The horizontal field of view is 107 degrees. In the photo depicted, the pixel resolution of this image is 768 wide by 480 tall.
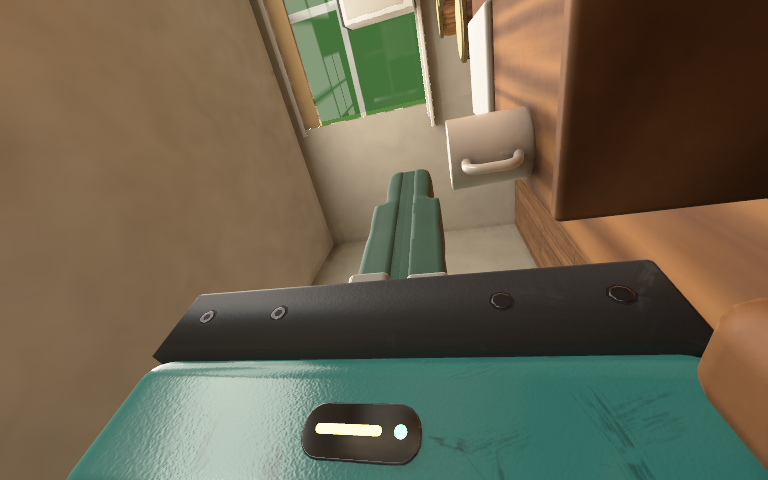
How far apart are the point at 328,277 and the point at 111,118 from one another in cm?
258.7

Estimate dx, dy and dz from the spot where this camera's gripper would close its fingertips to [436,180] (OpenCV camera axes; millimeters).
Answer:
(684, -765, 3673)

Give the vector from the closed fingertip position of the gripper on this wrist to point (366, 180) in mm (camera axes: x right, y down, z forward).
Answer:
(-257, -795, 3818)

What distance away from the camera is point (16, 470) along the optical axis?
3.911ft

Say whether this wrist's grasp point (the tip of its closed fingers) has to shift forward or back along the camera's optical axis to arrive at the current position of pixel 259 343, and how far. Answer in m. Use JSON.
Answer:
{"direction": "back", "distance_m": 0.086}

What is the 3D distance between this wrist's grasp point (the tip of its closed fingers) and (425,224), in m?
0.050

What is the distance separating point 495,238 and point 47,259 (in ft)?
12.723

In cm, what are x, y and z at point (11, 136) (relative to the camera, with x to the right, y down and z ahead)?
(-166.5, -46.3, 128.4)

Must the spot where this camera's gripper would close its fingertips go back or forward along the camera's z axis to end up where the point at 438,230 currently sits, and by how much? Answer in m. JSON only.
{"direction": "back", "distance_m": 0.049}

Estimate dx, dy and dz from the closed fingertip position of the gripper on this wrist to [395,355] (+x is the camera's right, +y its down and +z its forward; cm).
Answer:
(-1.3, 4.9, -9.5)

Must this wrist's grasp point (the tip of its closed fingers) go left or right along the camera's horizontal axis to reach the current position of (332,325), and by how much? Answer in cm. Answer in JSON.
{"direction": "left", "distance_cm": 2.6}

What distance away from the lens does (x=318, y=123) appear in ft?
12.151

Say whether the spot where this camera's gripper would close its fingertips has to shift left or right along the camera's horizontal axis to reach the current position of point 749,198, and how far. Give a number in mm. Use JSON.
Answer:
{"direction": "right", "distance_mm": 32}

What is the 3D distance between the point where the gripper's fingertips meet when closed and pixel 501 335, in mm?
107

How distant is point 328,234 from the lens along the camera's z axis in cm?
444.5

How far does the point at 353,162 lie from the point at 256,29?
1.776 m

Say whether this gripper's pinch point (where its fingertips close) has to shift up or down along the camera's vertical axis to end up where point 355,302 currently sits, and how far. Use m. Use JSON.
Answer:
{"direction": "down", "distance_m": 0.041}

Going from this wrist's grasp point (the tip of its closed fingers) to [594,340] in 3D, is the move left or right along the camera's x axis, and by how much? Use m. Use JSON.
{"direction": "right", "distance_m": 0.020}

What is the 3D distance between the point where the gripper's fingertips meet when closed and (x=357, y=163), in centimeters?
386.6

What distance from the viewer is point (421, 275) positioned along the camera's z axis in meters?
0.083
